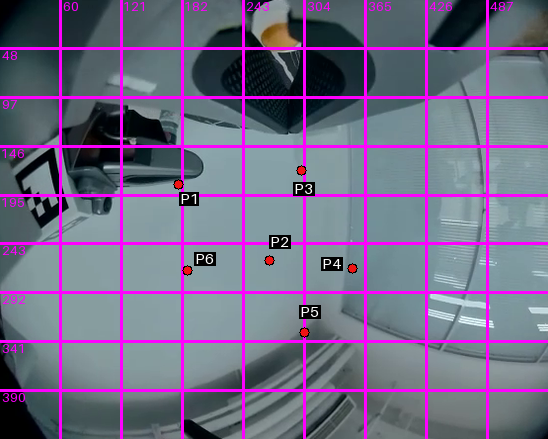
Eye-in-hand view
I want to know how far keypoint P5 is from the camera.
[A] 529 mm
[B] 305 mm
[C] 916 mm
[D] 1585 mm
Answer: [D]
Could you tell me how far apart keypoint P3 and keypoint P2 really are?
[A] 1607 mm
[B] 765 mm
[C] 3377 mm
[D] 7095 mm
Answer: [B]
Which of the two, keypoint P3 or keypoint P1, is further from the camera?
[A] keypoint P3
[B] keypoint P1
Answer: [A]
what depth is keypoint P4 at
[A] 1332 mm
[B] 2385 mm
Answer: [A]
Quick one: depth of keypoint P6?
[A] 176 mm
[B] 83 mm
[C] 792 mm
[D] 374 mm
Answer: [C]
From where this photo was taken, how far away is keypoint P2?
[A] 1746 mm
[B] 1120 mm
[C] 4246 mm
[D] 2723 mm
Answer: [B]
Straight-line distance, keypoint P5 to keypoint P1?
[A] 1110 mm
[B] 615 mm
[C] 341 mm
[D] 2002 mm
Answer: [D]
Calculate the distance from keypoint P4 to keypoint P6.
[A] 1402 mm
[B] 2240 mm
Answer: [A]
